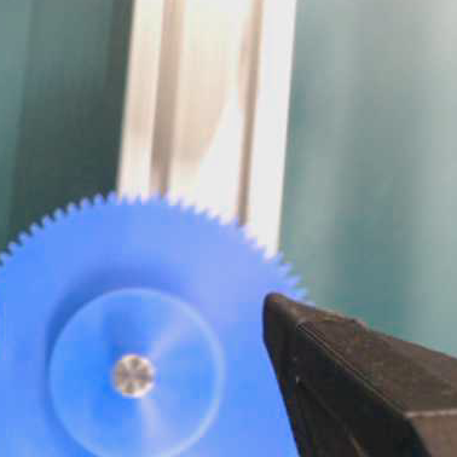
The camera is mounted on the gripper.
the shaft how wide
The width across the shaft works out to 11 millimeters.
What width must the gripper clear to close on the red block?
I can't see the red block here.
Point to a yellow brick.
I can't see the yellow brick here.
